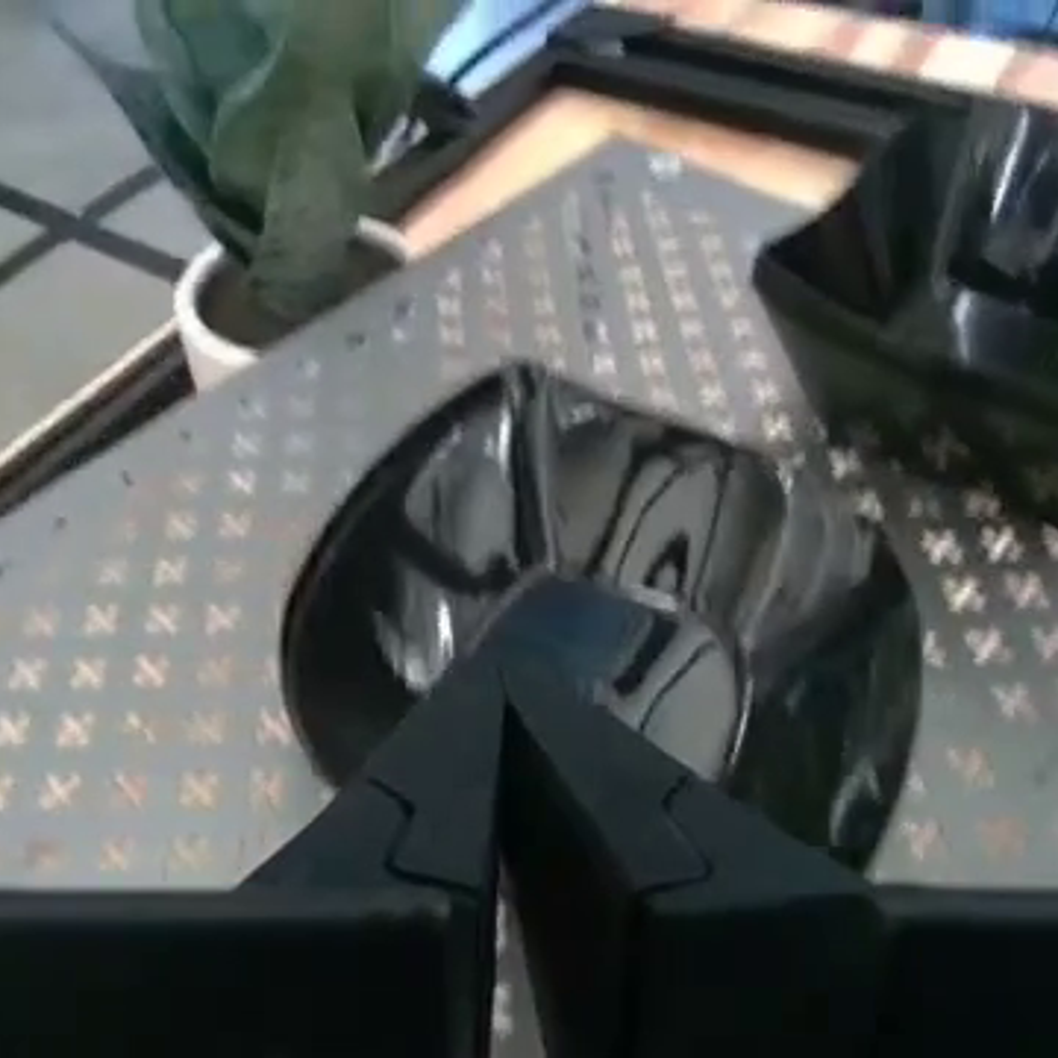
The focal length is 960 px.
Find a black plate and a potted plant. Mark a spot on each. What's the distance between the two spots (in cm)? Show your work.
Black plate: at (545, 486), depth ≈ 17.0 cm
Potted plant: at (265, 86), depth ≈ 24.6 cm
Offset in the image plane ≈ 12.4 cm
Depth offset = 24.6 − 17.0 = 7.6 cm
Distance = √(offset in the image plane² + depth offset²) = √(12.4² + 7.6²) = 14.5 cm
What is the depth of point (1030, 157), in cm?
20.0
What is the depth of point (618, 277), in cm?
23.7
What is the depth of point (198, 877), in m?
0.145
